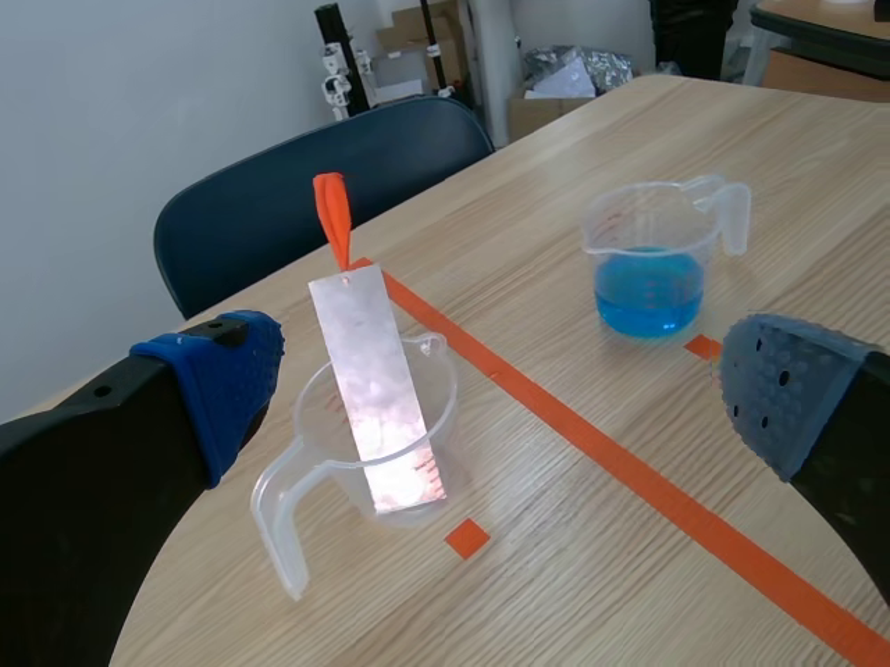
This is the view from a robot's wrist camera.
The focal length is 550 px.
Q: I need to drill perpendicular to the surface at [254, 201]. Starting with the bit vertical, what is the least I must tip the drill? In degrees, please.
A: 54
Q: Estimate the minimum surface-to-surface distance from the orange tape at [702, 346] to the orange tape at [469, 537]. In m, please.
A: 0.198
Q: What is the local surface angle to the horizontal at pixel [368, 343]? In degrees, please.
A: 55
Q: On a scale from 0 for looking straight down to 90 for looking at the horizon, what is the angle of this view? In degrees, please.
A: 50
